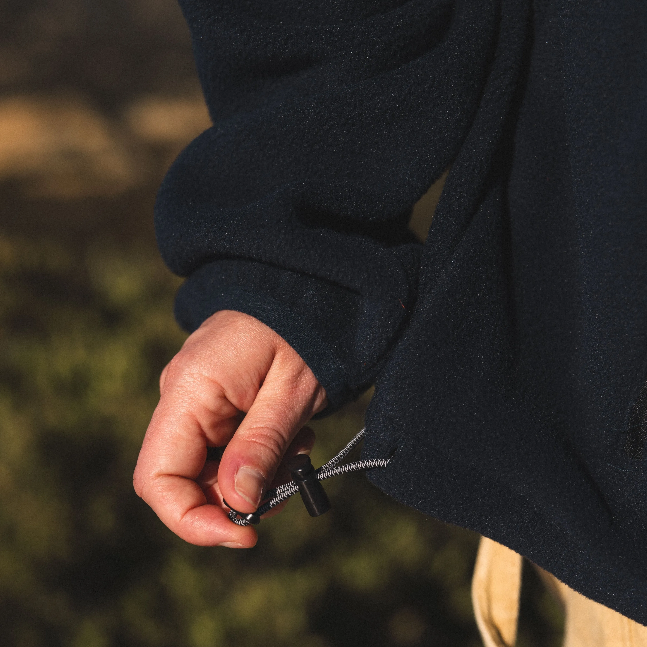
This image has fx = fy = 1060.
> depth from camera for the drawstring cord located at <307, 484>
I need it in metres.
Around 0.431 m
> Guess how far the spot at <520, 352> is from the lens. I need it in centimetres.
Around 44.2 cm
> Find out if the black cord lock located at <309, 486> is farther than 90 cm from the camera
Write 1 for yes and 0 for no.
0
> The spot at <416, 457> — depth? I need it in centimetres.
Around 41.6 cm
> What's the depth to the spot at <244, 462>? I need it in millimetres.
Around 413 mm
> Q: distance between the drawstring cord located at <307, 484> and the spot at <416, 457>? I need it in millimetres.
Around 47 mm
